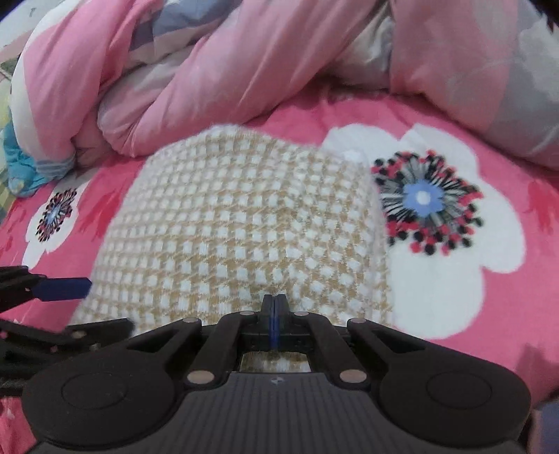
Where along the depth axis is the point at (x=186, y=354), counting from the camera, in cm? approx. 6.9 centimeters
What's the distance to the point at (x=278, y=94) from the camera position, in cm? approx. 29.6 centimeters
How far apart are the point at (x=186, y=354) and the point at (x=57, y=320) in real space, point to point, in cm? approx. 30.7 centimeters
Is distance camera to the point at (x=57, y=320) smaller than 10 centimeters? no
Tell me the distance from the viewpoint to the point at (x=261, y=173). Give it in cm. approx. 16.3 centimeters
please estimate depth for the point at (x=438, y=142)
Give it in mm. approx. 254 millimeters
